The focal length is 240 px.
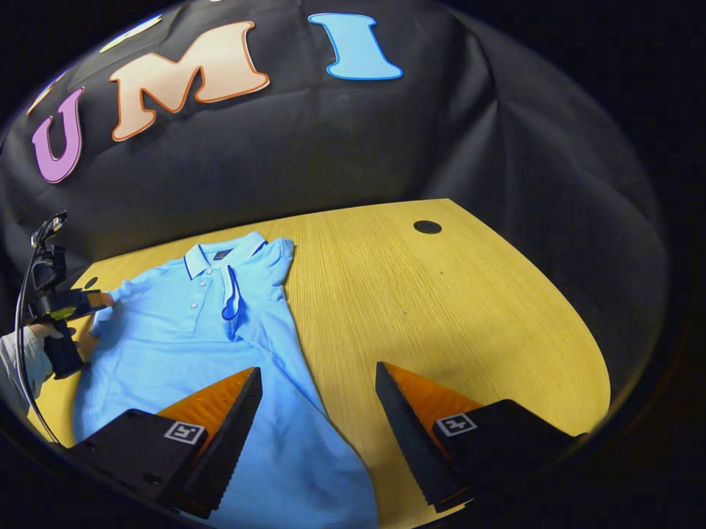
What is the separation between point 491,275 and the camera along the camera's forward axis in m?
0.313

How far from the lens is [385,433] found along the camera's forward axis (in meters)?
0.150

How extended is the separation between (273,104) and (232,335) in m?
0.460

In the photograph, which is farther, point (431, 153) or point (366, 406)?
point (431, 153)

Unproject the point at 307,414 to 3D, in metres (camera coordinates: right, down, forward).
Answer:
(-0.033, 0.148, 0.163)

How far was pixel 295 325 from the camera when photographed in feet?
0.840

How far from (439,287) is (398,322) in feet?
0.284

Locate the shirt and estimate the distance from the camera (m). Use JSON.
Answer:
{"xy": [190, 330], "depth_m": 0.237}

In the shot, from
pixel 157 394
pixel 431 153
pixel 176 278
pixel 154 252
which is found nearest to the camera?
pixel 157 394

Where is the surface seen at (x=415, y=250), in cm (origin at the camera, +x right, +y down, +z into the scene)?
(10.3, -2.5, 37.3)

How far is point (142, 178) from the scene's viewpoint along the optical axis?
0.323 m

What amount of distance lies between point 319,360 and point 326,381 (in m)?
0.028

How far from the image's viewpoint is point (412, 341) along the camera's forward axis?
0.767ft

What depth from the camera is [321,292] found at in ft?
0.996

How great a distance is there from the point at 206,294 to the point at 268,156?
323 mm

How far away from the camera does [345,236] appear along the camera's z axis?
0.423 m

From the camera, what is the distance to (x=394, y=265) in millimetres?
343

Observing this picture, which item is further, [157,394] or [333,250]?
[333,250]
